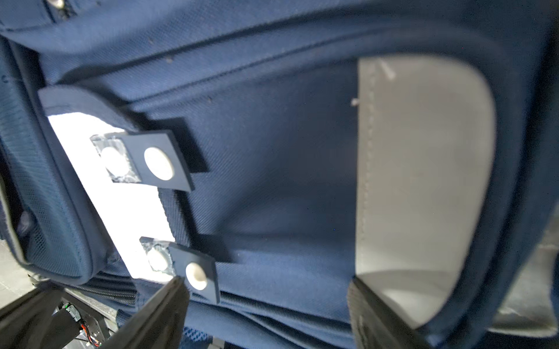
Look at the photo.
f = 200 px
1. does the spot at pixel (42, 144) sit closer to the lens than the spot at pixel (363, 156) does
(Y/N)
N
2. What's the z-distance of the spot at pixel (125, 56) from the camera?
It's about 2.9 inches away.
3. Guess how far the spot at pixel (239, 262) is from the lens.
4.2 inches from the camera.
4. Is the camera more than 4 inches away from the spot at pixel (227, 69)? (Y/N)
N
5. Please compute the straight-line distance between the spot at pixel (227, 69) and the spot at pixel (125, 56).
That's roughly 1.7 inches.
